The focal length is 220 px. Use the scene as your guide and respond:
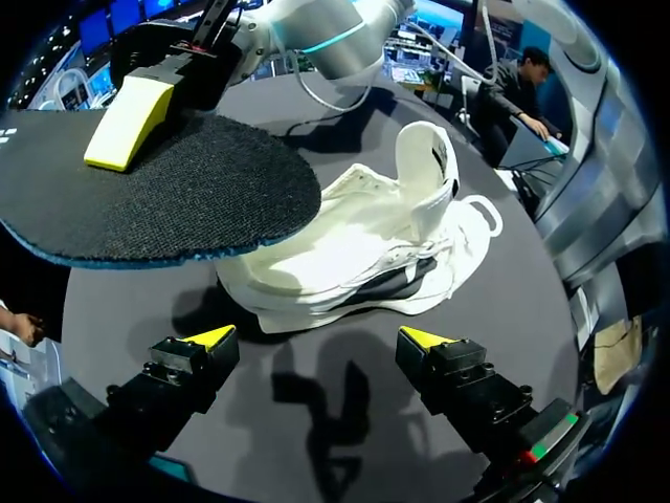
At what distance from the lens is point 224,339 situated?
0.289 feet

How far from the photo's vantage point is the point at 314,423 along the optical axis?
16.4 centimetres

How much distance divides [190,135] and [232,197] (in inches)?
1.55

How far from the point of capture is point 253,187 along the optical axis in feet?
0.252

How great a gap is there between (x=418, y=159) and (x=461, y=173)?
0.960 feet

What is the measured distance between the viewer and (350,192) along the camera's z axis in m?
0.168

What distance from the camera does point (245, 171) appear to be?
7.8 centimetres

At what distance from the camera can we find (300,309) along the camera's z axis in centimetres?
15.4

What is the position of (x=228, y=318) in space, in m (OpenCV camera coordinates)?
(-0.108, 0.073, 0.218)

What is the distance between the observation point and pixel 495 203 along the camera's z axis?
0.305 meters

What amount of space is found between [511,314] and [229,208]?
12.75 inches

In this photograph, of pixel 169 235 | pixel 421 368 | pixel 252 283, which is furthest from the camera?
pixel 252 283

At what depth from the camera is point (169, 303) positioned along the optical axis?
0.222 m

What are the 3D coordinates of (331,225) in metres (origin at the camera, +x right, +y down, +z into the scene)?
(0.003, -0.021, 0.185)

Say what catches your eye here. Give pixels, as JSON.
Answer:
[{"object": "white shoe", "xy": [366, 253]}]

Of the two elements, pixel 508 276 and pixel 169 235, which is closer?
pixel 169 235

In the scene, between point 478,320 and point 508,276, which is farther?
point 508,276

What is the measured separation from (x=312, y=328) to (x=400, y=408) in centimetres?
12.4
